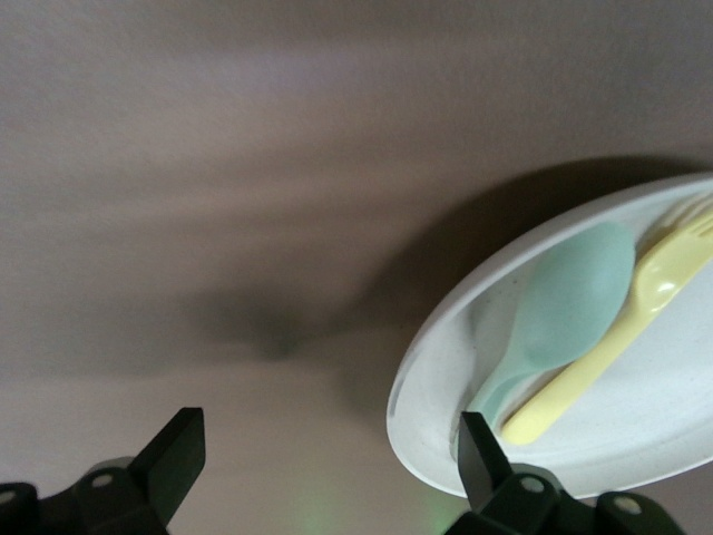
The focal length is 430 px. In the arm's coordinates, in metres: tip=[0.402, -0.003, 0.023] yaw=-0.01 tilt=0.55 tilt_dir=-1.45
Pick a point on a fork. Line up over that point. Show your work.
Fork: pixel (672, 262)
Spot straight below the gripper: (329, 368)
Gap right in the image ≈ 0.127 m
Gap up in the image ≈ 0.055 m
Image right, in the arm's axes = (cos(yaw), sin(yaw)) = (cos(-0.01), sin(-0.01)) = (1.000, -0.010)
Image up, in the arm's axes = (-sin(yaw), cos(yaw)) = (0.010, 1.000)
Move = gap right × image right + gap up × image up = 0.127 × (1.000, -0.010) + 0.055 × (0.010, 1.000) = (0.128, 0.054) m
New position = tip + move = (0.402, -0.003) + (0.128, 0.054) = (0.530, 0.051) m
Distance to move = √(0.128² + 0.054²) = 0.139 m
Lined up to begin with (within 0.02 m)? 0.139 ≥ 0.02, so no
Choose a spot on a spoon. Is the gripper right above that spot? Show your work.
Spoon: pixel (573, 298)
Spot straight below the gripper: (329, 368)
Gap right in the image ≈ 0.085 m
Gap up in the image ≈ 0.052 m
Image right, in the arm's axes = (cos(yaw), sin(yaw)) = (cos(-0.01), sin(-0.01)) = (1.000, -0.010)
Image up, in the arm's axes = (-sin(yaw), cos(yaw)) = (0.010, 1.000)
Move = gap right × image right + gap up × image up = 0.085 × (1.000, -0.010) + 0.052 × (0.010, 1.000) = (0.086, 0.051) m
New position = tip + move = (0.402, -0.003) + (0.086, 0.051) = (0.488, 0.048) m
Distance to move = √(0.086² + 0.051²) = 0.100 m
Lined up (within 0.02 m)? 0.100 ≥ 0.02, so no
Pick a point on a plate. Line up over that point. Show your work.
Plate: pixel (640, 428)
Spot straight below the gripper: (329, 368)
Gap right in the image ≈ 0.164 m
Gap up in the image ≈ -0.060 m
Image right, in the arm's axes = (cos(yaw), sin(yaw)) = (cos(-0.01), sin(-0.01)) = (1.000, -0.010)
Image up, in the arm's axes = (-sin(yaw), cos(yaw)) = (0.010, 1.000)
Move = gap right × image right + gap up × image up = 0.164 × (1.000, -0.010) + (-0.060) × (0.010, 1.000) = (0.163, -0.062) m
New position = tip + move = (0.402, -0.003) + (0.163, -0.062) = (0.565, -0.065) m
Distance to move = √(0.163² + (-0.062)²) = 0.174 m
Lined up to begin with (within 0.02 m)? 0.174 ≥ 0.02, so no
